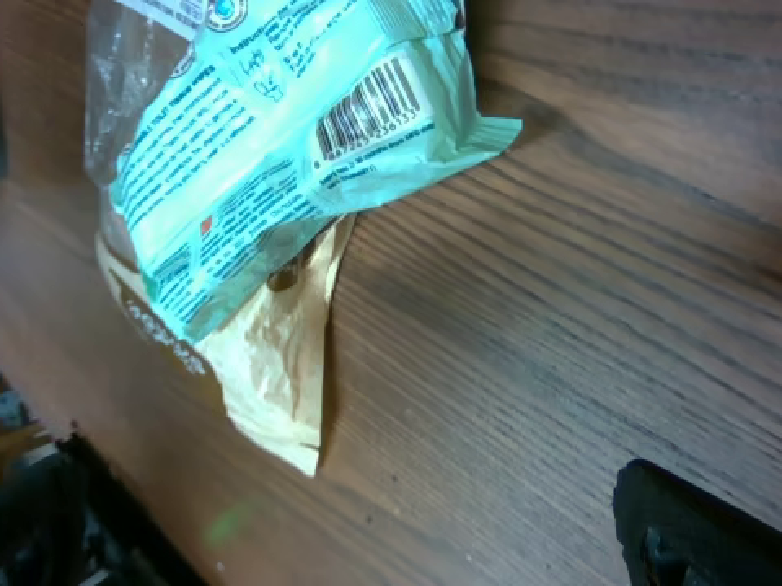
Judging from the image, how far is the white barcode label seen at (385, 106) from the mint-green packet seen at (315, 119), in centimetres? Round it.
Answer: 2 cm
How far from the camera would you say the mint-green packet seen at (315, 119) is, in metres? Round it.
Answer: 0.13 m
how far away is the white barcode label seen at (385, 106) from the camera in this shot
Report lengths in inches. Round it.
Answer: 4 in
